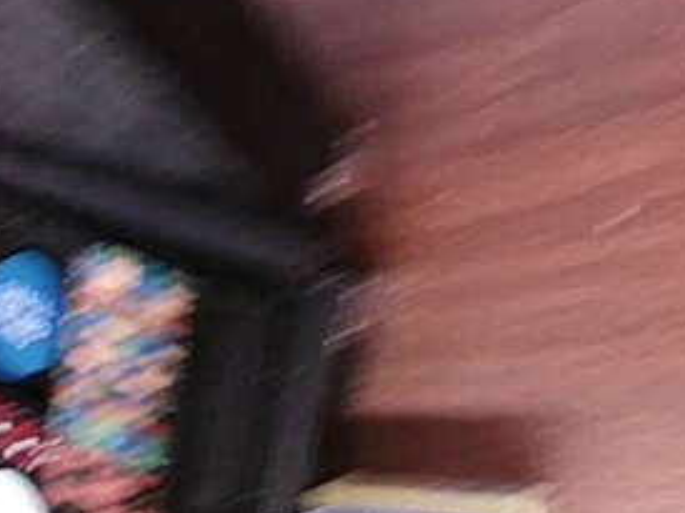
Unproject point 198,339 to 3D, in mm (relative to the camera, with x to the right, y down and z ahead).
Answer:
(-46, 27, 270)

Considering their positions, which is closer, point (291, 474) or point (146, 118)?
point (146, 118)

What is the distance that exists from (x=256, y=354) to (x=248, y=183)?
8.5cm

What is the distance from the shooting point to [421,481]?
0.253 m

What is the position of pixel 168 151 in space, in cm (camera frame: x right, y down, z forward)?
(-4.7, -2.8, 22.7)

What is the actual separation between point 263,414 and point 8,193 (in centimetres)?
12.2

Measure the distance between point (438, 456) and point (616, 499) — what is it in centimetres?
5.5

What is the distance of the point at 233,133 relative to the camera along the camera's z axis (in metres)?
0.179

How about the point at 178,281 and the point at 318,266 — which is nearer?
the point at 318,266

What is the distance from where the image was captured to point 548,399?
23.5 cm

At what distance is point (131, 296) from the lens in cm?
25.5

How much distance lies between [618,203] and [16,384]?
9.49 inches

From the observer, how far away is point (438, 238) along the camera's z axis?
0.826 feet

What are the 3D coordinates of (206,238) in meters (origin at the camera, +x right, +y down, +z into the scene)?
(-0.040, -0.005, 0.247)

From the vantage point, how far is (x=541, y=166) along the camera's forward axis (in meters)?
0.237

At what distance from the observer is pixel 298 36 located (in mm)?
276

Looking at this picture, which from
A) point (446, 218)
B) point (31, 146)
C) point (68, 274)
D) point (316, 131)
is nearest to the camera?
point (316, 131)

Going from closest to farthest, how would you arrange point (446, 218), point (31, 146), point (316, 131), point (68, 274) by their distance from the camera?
point (316, 131) → point (446, 218) → point (31, 146) → point (68, 274)

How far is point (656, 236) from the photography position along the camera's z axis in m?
0.221

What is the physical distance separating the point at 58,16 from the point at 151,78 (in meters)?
0.038

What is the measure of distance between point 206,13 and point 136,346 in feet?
0.425

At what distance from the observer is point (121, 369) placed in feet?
0.847

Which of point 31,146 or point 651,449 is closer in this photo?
point 651,449
